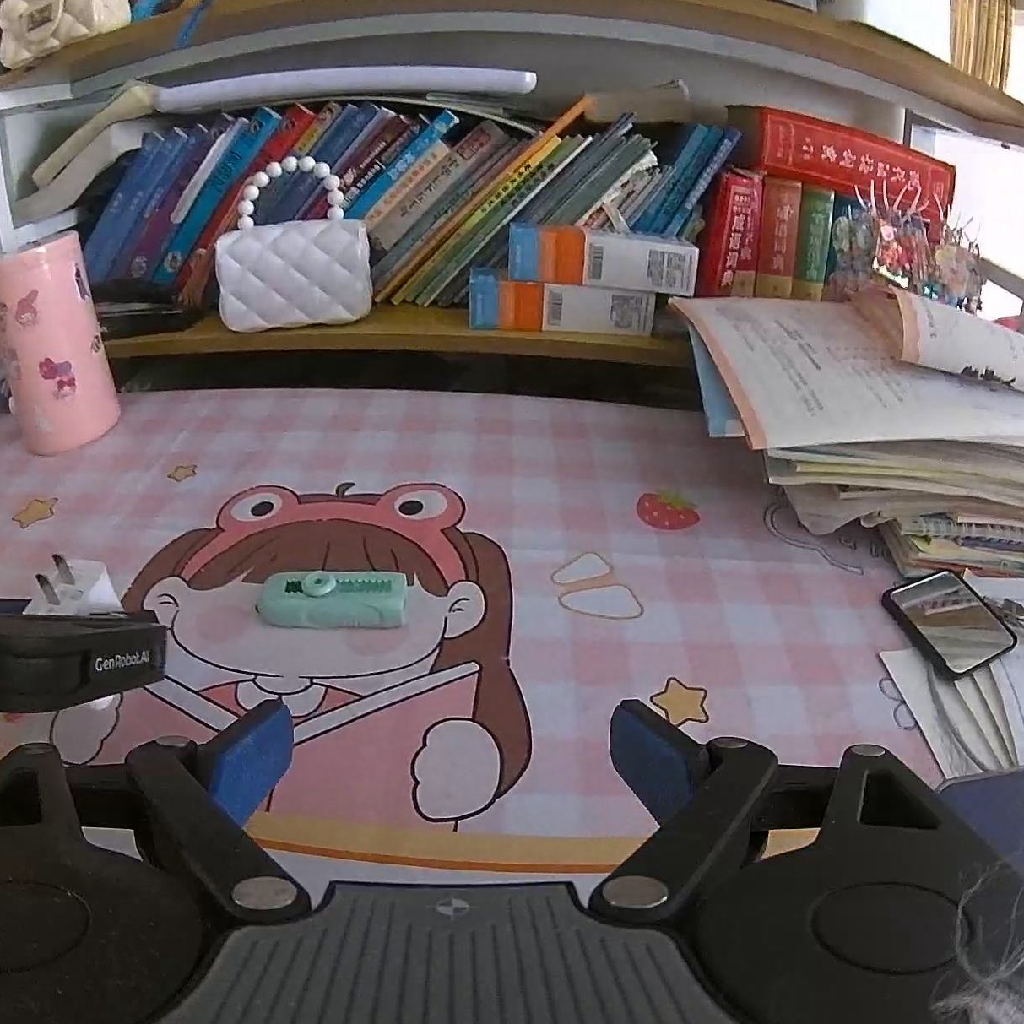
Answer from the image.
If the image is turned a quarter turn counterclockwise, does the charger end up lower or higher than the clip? Lower.
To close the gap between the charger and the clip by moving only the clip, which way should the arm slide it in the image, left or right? Left.
